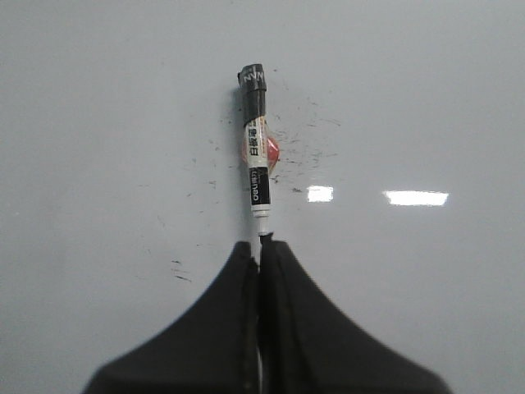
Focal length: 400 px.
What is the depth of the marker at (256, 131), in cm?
30.4
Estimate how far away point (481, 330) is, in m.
0.309
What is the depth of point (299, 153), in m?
0.324
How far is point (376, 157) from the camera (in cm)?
32.3
